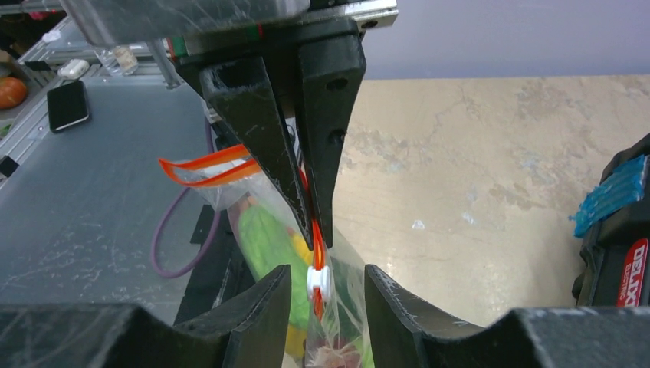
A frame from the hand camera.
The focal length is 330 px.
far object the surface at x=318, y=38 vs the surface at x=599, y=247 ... the surface at x=599, y=247
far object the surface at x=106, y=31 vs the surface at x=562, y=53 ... the surface at x=562, y=53
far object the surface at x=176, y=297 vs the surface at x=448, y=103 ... the surface at x=448, y=103
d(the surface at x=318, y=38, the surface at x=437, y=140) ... 483 mm
